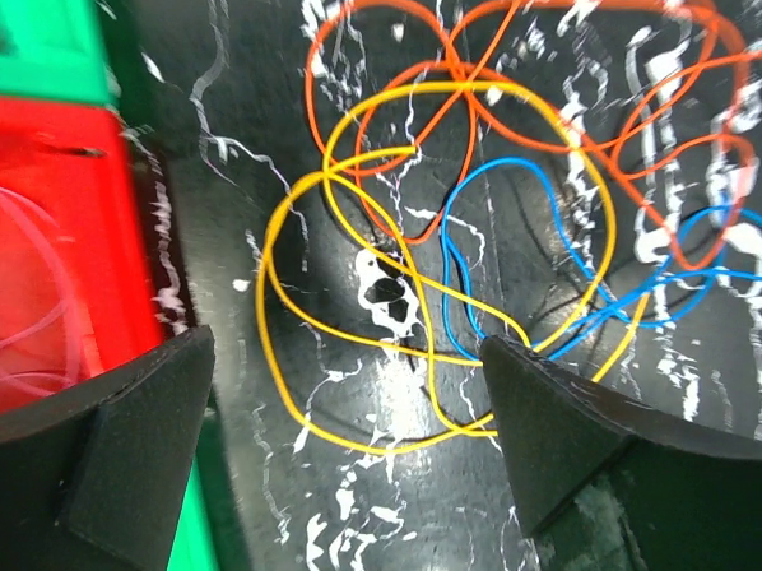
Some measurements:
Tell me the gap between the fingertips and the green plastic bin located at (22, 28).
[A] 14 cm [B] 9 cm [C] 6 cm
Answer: A
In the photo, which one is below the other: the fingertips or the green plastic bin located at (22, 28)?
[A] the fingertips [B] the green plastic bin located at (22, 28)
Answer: A
